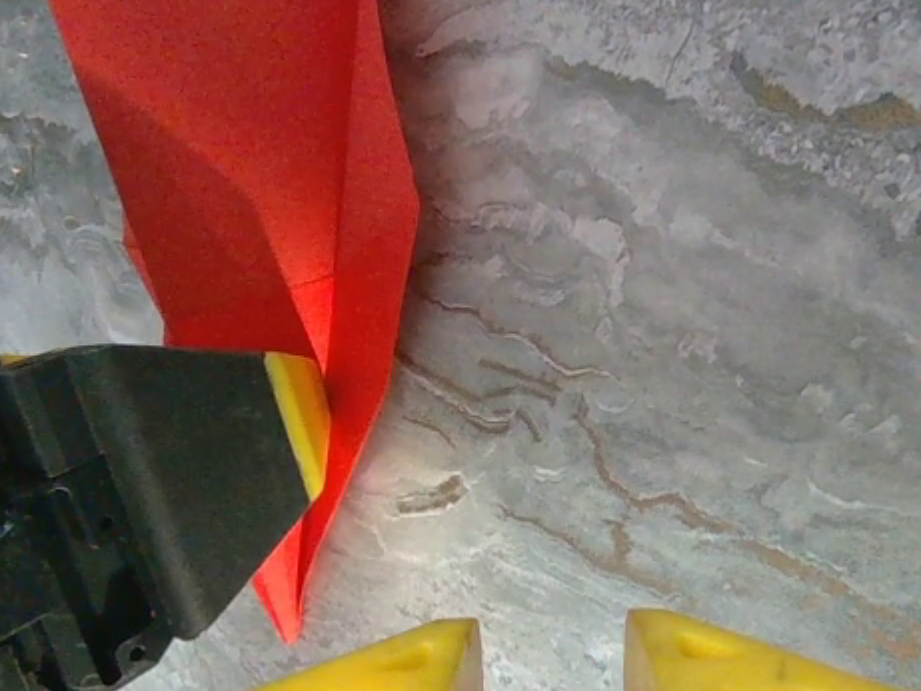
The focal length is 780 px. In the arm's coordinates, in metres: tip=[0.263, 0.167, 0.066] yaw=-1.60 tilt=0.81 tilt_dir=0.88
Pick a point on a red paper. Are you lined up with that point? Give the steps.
Red paper: pixel (244, 100)
Where the gripper would land if it went straight down: (747, 564)
Offset right in the picture: about -0.100 m
Offset up in the picture: about 0.095 m
Picture right, in the arm's axes = (cos(yaw), sin(yaw)) = (cos(-1.60), sin(-1.60)) = (-0.029, -1.000)
Picture up, in the arm's axes = (-sin(yaw), cos(yaw)) = (1.000, -0.029)
Move = offset right * picture right + offset up * picture up = -0.100 * (-0.029, -1.000) + 0.095 * (1.000, -0.029) = (0.098, 0.097) m
New position = tip + move = (0.263, 0.167) + (0.098, 0.097) = (0.361, 0.264) m
Distance to move = sqrt(0.098^2 + 0.097^2) = 0.138 m
Lined up (within 0.02 m)? 0.138 >= 0.02, so no
